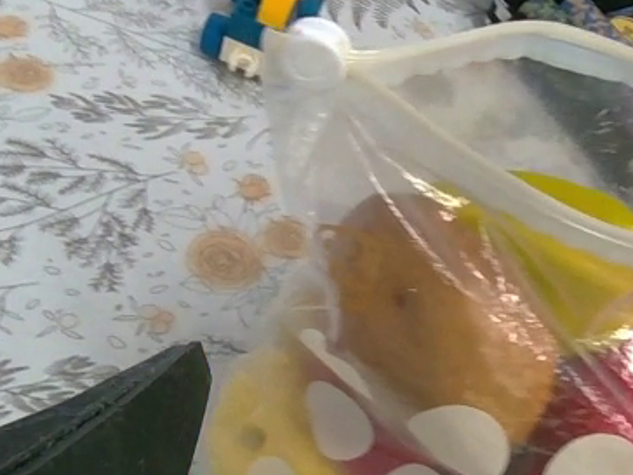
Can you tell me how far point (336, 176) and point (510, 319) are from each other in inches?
2.28

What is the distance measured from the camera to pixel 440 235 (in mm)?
189

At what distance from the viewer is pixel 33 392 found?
34.7 cm

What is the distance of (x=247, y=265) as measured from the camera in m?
0.416

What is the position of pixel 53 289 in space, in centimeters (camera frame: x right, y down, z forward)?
(-12.4, 2.5, 37.9)

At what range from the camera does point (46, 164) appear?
16.64 inches

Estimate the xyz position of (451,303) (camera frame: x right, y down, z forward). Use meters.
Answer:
(0.035, 0.017, 0.189)

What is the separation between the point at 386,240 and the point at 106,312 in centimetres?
22.2

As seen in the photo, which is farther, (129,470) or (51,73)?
(51,73)

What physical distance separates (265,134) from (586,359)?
32.4 cm

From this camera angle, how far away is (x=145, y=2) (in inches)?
20.55

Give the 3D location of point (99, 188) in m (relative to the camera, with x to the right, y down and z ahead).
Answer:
(-0.113, -0.025, 0.422)

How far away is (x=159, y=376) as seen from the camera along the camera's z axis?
0.129 metres

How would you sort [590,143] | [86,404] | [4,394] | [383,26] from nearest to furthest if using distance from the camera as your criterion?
[86,404] < [590,143] < [4,394] < [383,26]

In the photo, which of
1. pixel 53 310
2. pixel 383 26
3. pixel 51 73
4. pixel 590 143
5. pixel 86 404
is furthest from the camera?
pixel 383 26

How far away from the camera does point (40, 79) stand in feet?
1.502

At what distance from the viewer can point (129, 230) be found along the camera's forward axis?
1.346 ft

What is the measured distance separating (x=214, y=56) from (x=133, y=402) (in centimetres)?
40.9

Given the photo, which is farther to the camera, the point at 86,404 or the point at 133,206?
the point at 133,206

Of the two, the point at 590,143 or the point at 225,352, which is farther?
the point at 225,352

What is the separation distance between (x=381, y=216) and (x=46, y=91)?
319mm

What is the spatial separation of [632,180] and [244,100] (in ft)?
0.997

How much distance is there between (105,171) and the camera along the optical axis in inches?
16.94
